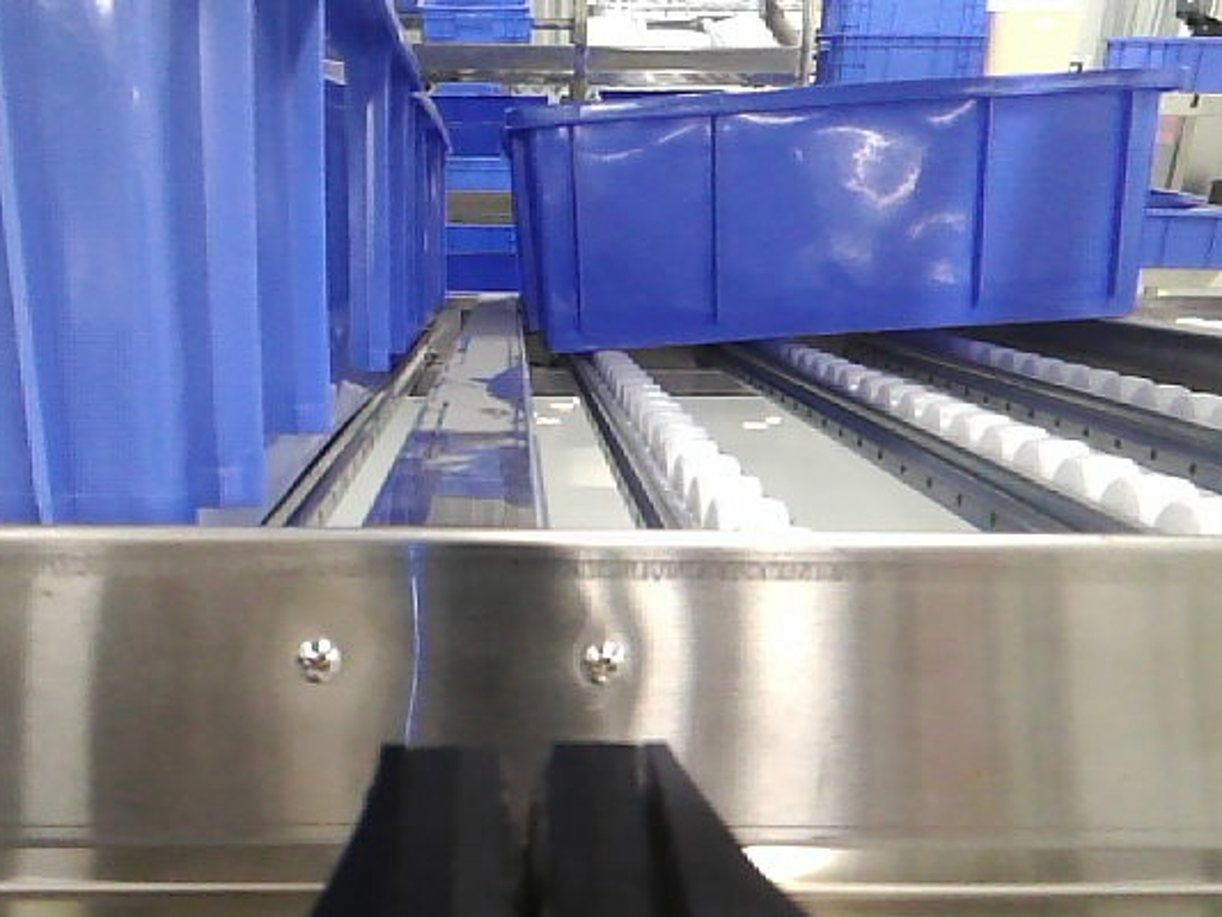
Starting from the middle of the photo, should the arm slide right or left to touch the tilted blue bin at <842, 196>? Answer: Right.
Turning the picture 90 degrees clockwise into portrait, which half would hold the tilted blue bin at <842, 196>, the top or bottom? Answer: Bottom.
